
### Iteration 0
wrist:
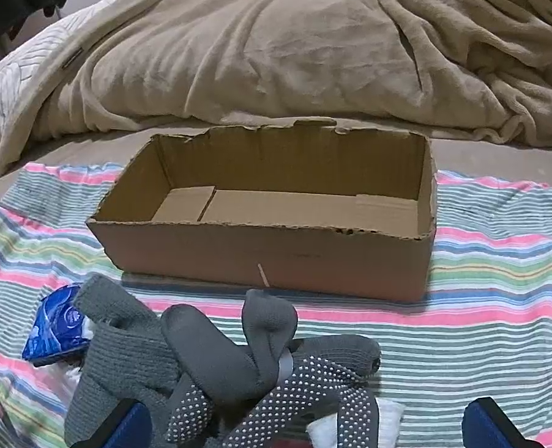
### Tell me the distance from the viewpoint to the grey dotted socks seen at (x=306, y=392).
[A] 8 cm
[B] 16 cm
B

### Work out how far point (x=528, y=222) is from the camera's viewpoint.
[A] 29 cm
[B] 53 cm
A

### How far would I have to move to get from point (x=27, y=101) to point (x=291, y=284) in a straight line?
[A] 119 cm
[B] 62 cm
B


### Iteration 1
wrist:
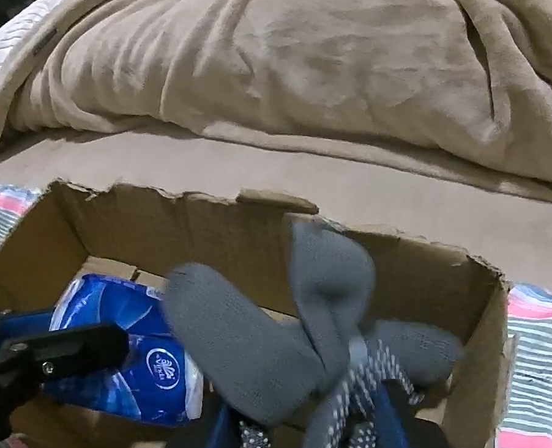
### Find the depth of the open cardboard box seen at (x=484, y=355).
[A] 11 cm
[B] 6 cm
A

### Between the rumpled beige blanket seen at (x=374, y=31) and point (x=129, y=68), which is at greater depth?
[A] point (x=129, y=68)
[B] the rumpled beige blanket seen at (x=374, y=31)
A


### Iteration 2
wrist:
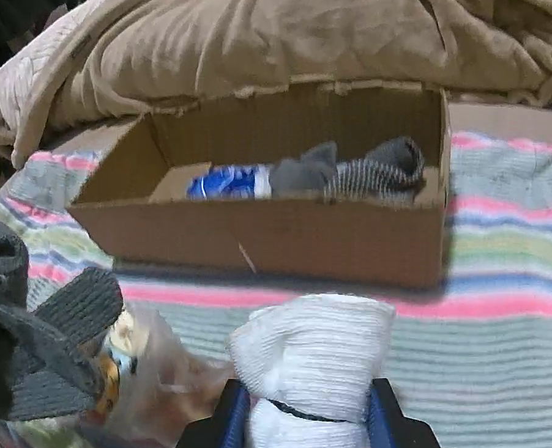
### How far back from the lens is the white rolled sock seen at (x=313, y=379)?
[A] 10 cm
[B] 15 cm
A

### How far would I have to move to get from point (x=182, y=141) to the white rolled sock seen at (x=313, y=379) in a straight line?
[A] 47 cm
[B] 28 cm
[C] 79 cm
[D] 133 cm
B

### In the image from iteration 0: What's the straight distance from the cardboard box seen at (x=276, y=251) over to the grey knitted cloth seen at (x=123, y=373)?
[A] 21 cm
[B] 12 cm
B


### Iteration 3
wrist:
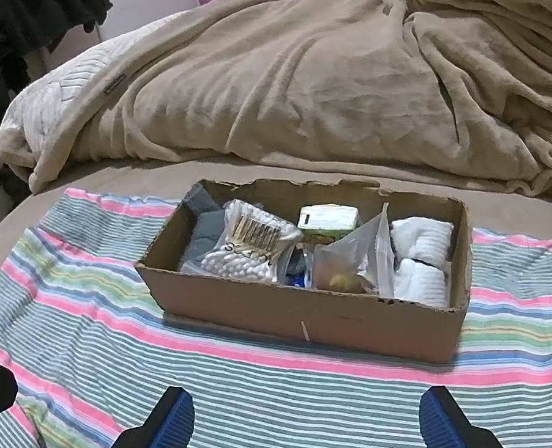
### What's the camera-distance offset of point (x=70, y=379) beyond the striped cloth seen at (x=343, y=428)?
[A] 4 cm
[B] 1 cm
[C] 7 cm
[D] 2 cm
C

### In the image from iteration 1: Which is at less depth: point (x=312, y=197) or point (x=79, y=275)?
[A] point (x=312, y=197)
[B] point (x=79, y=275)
B

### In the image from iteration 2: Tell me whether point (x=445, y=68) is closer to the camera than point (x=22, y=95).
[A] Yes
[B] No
A

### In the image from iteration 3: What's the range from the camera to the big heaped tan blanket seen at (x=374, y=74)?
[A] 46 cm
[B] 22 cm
A

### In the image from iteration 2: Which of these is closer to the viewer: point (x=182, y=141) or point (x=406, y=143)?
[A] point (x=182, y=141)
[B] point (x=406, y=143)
B

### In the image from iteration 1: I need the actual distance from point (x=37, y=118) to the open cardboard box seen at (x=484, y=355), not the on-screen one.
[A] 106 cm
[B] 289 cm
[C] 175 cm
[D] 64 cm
D

